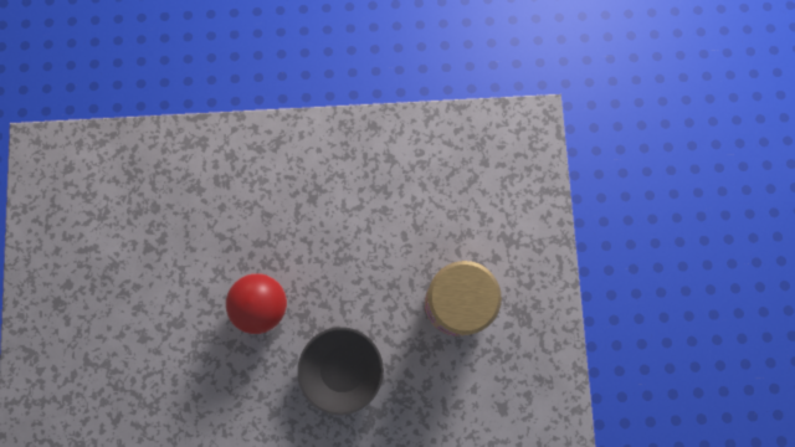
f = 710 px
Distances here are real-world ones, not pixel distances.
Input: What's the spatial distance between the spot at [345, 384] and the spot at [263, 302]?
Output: 136 mm
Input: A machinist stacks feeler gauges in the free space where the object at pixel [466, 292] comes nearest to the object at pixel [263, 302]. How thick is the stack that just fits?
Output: 154 mm
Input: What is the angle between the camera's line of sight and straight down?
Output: 10 degrees
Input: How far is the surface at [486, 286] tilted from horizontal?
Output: 1 degree
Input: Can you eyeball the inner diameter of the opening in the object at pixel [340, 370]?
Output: 89 mm
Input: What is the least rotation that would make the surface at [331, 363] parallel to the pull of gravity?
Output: 90 degrees
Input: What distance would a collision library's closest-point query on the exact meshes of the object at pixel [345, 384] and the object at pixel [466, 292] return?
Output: 66 mm
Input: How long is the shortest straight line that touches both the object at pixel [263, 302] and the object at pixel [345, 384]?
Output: 38 mm
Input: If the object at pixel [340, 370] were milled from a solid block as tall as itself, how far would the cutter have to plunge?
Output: 26 mm
